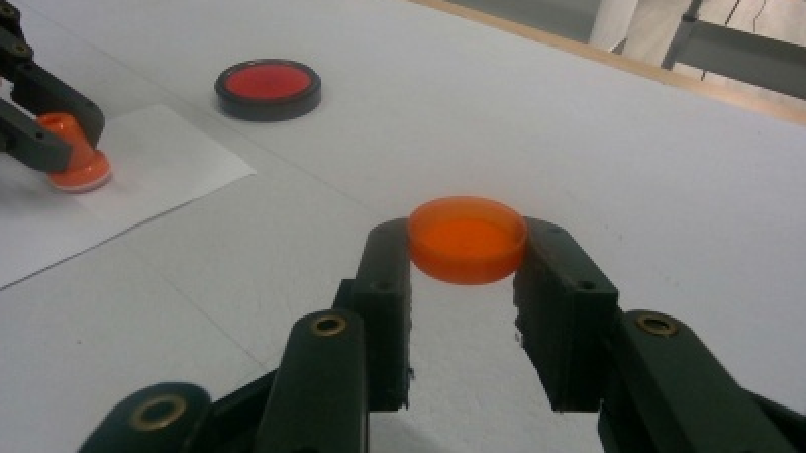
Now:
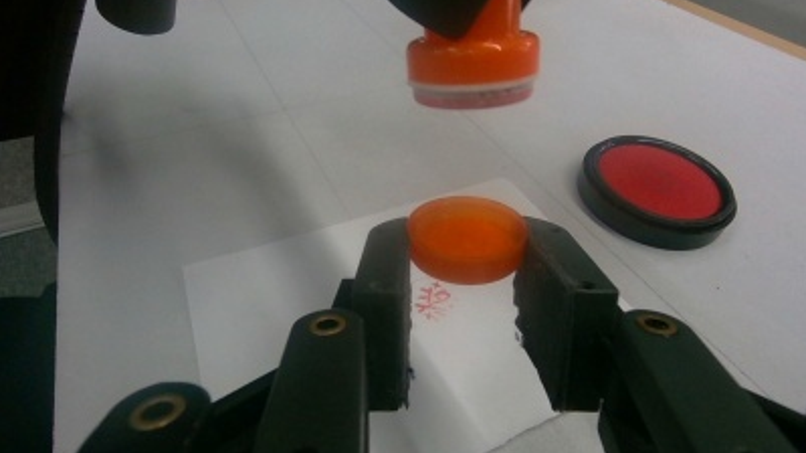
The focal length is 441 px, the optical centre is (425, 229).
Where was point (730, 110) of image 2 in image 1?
[354, 39]
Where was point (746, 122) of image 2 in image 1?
[363, 45]
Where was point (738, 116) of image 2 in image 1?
[358, 42]
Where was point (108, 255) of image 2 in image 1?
out of view
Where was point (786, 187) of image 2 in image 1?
[374, 76]
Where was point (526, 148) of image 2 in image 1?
[183, 84]
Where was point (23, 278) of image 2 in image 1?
out of view
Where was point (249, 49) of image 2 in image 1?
out of view
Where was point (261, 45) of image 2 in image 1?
out of view
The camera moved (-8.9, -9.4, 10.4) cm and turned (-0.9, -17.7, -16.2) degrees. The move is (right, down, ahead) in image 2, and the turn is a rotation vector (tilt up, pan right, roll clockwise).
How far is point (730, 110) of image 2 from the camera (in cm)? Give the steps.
Match in image 1: (354, 39)
Lens distortion: small
Without the rotation = (354, 39) rotated by (0.9, 17.7, 16.2) degrees = (548, 34)
Shift in x = 548 - 730 = -182 px
Pixels from centre = 548 - 425 = 123 px
Depth = (focal length * move right - pixels from centre * move ahead) / shift = (441 * (-8.9) - 123 * 10.4) / (-182) = (-3924.9 - 1279.2) / (-182) = -5204.1 / (-182) = 28.6 cm
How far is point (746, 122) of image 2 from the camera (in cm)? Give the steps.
Match in image 1: (363, 45)
Lens distortion: small
Without the rotation = (363, 45) rotated by (0.9, 17.7, 16.2) degrees = (556, 42)
Shift in x = 556 - 746 = -190 px
Pixels from centre = 556 - 425 = 131 px
Depth = (focal length * move right - pixels from centre * move ahead) / shift = (441 * (-8.9) - 131 * 10.4) / (-190) = (-3924.9 - 1362.4) / (-190) = -5287.3 / (-190) = 27.8 cm
